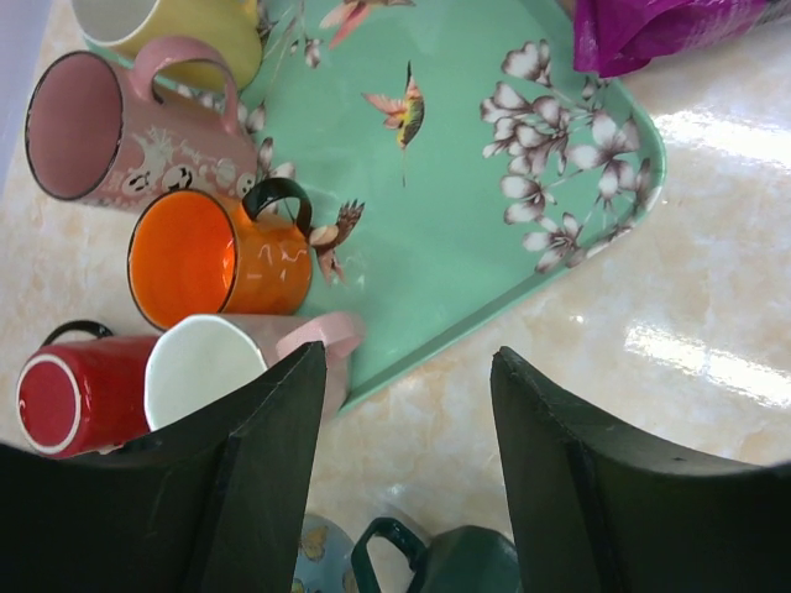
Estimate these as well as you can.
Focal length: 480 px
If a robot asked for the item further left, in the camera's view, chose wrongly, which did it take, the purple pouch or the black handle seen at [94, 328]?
The purple pouch
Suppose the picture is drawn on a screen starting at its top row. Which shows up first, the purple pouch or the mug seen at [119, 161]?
The purple pouch
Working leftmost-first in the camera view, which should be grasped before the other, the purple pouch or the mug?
The mug
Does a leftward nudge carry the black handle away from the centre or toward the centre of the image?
Away from the centre
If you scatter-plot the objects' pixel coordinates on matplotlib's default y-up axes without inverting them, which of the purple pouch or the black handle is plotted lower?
The purple pouch
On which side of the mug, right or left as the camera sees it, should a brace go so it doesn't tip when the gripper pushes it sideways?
Left
